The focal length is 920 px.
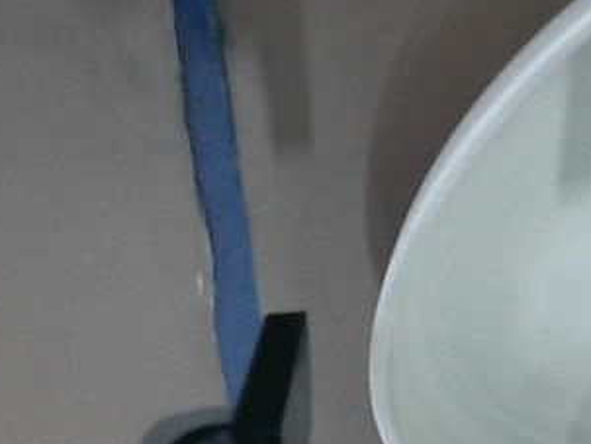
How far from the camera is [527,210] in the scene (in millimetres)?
189

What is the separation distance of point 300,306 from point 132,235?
0.04 m

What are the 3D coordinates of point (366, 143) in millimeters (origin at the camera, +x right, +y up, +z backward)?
(14, 15, -177)

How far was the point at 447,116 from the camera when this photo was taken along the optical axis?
17.5 centimetres

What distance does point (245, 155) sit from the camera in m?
0.18

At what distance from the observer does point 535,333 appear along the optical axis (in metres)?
0.21

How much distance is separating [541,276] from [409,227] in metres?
0.05

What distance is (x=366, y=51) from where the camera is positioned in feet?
0.54

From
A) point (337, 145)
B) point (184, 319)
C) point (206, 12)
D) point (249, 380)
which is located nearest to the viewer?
point (249, 380)

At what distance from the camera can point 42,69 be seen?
0.522 feet

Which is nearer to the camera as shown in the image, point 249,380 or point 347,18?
point 249,380

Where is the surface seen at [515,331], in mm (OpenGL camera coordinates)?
(51, -25, -210)

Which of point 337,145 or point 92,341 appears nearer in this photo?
point 337,145

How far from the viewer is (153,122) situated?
16.9 centimetres

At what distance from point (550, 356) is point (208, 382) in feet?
0.27

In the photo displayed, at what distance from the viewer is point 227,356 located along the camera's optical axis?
0.702 ft

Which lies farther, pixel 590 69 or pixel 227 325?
pixel 227 325

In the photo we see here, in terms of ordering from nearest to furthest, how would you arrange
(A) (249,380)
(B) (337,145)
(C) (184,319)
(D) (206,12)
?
(A) (249,380), (D) (206,12), (B) (337,145), (C) (184,319)

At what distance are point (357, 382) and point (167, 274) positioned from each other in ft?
0.20

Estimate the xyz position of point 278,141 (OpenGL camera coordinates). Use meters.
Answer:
(-0.003, 0.015, -0.175)

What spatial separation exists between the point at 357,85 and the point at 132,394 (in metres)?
0.10

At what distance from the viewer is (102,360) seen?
0.688ft

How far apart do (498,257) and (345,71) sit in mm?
57
